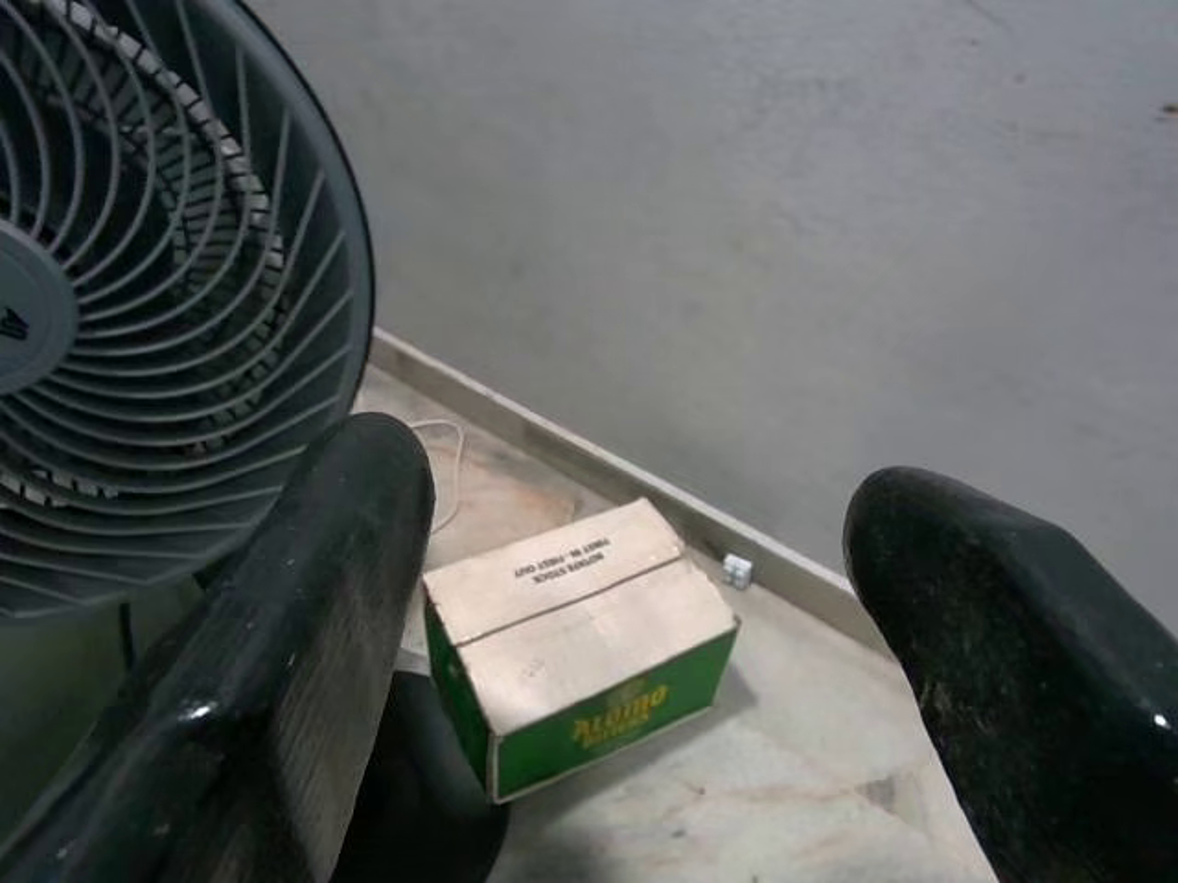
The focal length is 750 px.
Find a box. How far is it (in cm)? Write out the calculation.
Location: (578, 639)
Opposite edges: (534, 538), (627, 744)
Size in pixels = √((627 − 534)² + (744 − 538)²) = 226 px
Actual size ≈ 24.4 cm
Depth = focal length × actual size ÷ size in pixels = 750 × 24.4 ÷ 226 = 81.0 cm
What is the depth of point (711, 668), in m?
0.792
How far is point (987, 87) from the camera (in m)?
0.526
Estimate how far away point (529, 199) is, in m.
0.847
